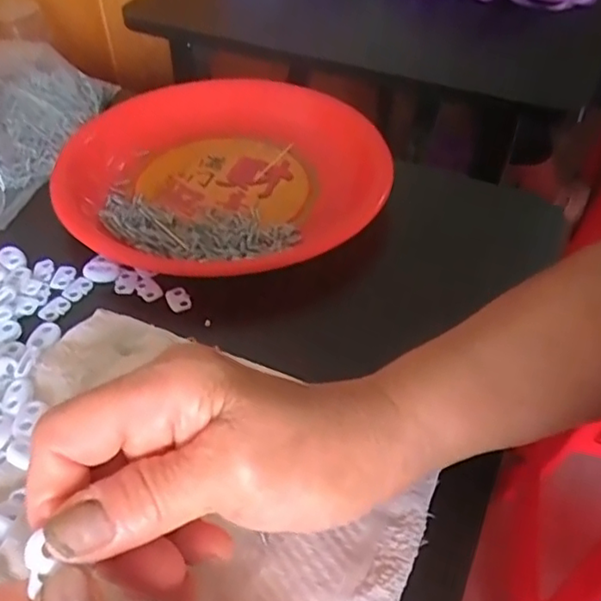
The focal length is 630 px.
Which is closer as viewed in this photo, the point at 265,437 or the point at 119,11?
the point at 265,437

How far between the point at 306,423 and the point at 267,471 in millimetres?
22

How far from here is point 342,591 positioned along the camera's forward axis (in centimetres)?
25.1

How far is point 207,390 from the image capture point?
197mm

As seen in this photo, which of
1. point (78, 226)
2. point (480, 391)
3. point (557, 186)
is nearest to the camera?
point (480, 391)

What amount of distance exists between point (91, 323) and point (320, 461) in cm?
19.9

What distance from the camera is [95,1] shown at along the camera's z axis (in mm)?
649

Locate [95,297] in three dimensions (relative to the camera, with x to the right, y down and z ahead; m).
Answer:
(-0.125, -0.002, 0.382)

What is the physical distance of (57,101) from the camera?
0.49 meters

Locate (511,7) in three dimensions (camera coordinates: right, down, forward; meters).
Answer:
(0.227, -0.315, 0.674)

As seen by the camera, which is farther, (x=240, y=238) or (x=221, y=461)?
(x=240, y=238)

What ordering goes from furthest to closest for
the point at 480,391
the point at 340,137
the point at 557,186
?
the point at 557,186, the point at 340,137, the point at 480,391

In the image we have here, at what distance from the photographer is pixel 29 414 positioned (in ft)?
1.00

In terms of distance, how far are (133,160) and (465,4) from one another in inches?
17.51

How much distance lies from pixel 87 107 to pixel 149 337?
241 mm

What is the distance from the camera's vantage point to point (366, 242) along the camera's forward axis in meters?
0.56

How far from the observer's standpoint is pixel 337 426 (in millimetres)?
211

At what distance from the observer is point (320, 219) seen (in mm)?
423

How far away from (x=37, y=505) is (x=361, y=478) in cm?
10.4

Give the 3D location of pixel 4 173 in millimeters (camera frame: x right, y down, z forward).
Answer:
(-215, -92, 457)

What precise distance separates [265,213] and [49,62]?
0.22 metres

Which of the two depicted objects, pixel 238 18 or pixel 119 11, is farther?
pixel 238 18

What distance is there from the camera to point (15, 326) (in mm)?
357
